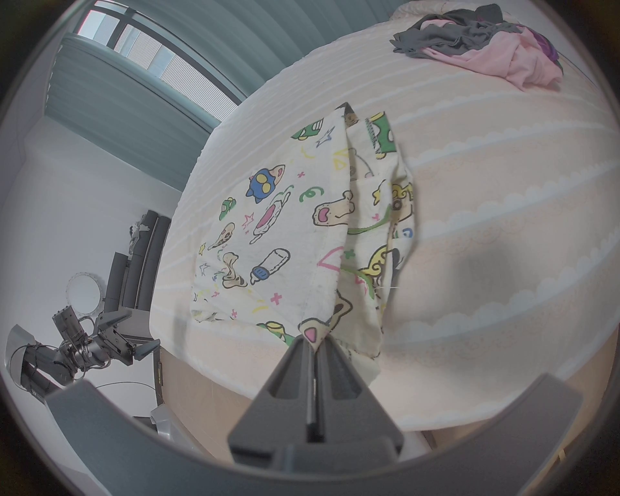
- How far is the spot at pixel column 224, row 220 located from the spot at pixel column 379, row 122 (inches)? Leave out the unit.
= 9.2
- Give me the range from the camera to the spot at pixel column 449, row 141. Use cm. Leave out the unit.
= 12.3
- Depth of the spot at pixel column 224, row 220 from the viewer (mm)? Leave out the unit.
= 237
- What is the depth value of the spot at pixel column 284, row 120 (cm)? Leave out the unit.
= 33.3
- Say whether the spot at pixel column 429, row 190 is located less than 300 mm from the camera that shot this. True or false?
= True
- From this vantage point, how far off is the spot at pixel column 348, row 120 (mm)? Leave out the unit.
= 149
